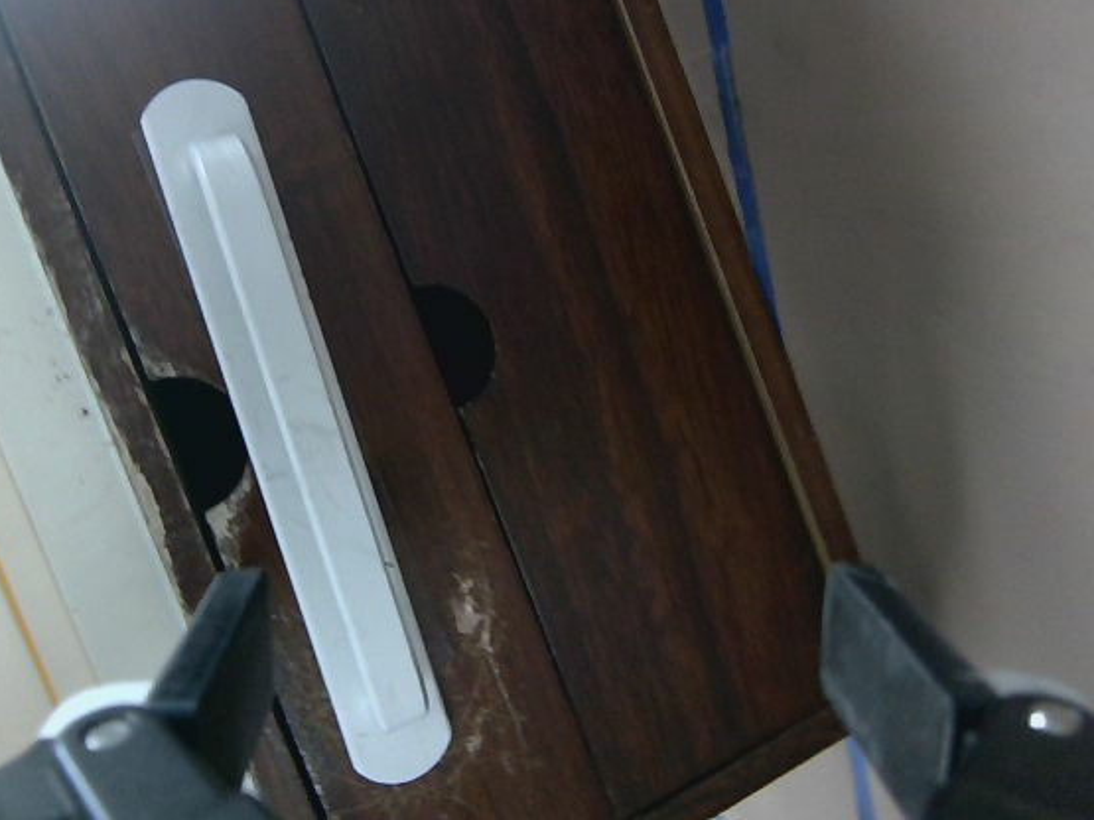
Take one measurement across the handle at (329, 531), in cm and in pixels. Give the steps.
True span: about 20.9 cm
Edges: (182, 81), (411, 779)
Apparent span = sqrt((411 - 182)^2 + (779 - 81)^2) = 735 px
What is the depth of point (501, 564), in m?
0.281
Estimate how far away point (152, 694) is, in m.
0.109
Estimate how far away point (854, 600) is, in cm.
13.2
